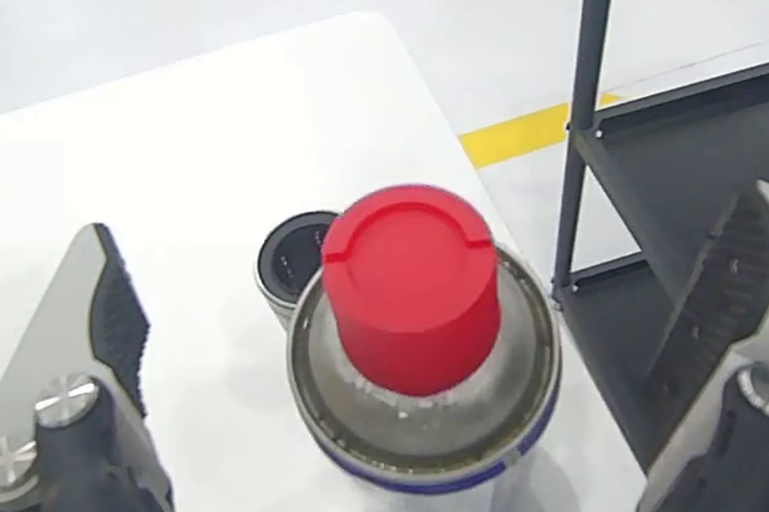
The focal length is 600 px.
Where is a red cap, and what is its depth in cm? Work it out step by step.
Position in the image: (408, 260)
Edge pixels: (387, 188), (444, 389)
Size in pixels = sqrt((444 - 387)**2 + (389 - 188)**2) = 209 px
True size ~ 4.0 cm
Depth = focal length * true size / size in pixels = 600 * 4.0 / 209 = 11.5 cm
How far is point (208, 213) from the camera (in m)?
0.364
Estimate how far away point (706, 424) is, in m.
0.075
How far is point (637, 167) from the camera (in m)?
0.611
